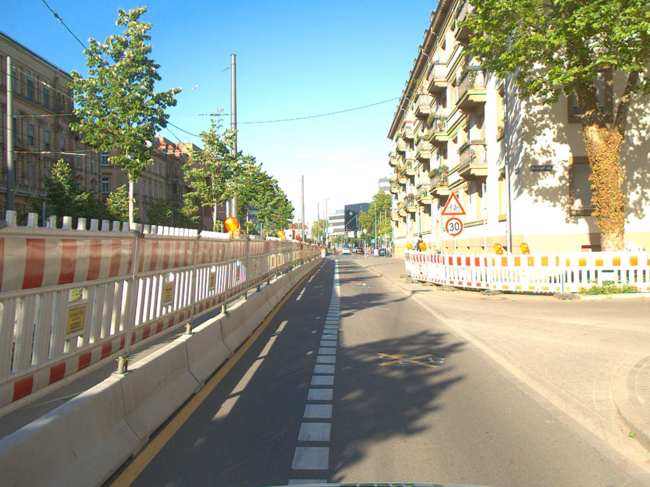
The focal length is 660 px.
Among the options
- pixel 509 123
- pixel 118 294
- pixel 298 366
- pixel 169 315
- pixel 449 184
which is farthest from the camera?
pixel 449 184

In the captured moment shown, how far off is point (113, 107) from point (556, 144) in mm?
15504

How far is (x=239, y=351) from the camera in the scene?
940 centimetres

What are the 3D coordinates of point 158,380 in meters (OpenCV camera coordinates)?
(-1.44, 1.13, 5.77)

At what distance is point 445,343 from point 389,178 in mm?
68993

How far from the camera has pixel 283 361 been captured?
8681mm

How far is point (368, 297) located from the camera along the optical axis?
1918 centimetres

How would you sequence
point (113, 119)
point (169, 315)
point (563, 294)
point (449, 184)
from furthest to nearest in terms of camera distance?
point (449, 184) → point (563, 294) → point (113, 119) → point (169, 315)

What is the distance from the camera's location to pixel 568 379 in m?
7.35

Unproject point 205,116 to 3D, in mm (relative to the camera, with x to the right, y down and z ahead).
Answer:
(-5432, -5514, 30172)

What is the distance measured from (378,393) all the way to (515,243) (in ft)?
61.6

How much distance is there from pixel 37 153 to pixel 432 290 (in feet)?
181

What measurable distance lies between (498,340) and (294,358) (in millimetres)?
3469

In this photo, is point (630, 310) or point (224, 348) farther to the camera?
point (630, 310)

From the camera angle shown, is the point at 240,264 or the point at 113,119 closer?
the point at 240,264

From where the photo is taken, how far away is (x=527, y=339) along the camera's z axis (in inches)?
403

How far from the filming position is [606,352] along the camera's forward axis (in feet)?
29.1

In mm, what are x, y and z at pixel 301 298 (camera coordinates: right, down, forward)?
(-673, 1498, 18806)

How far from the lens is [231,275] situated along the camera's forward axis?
9.76 metres

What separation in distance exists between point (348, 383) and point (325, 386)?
0.31 meters

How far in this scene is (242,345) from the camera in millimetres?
9643

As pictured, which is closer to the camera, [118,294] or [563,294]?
[118,294]

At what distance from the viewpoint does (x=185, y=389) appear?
6.47m
